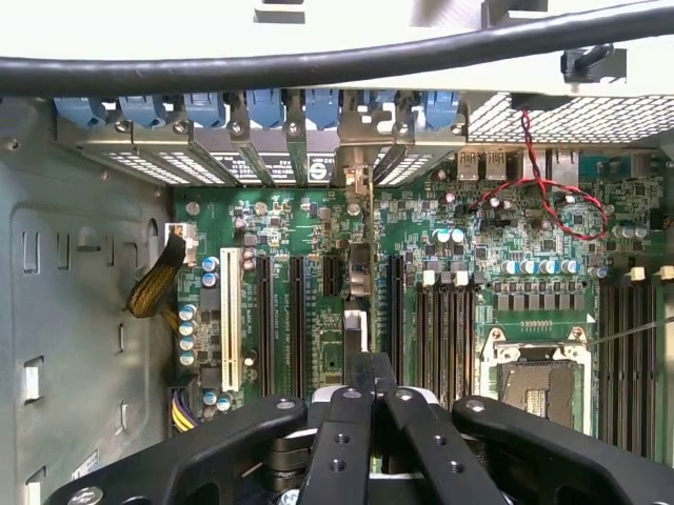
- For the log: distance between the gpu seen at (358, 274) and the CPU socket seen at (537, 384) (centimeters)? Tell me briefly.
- Roughly 16.0 centimeters in a straight line.
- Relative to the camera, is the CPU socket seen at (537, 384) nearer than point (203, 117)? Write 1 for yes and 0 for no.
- 0
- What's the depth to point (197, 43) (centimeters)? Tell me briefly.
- Roughly 10.7 centimeters.
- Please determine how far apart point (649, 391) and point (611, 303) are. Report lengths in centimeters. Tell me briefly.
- approx 6.7 centimeters
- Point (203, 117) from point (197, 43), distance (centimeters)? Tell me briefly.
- Approximately 3.5 centimeters.
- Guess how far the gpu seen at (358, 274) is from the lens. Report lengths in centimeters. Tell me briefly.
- Roughly 20.1 centimeters from the viewpoint.
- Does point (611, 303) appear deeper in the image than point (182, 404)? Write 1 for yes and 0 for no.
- 1
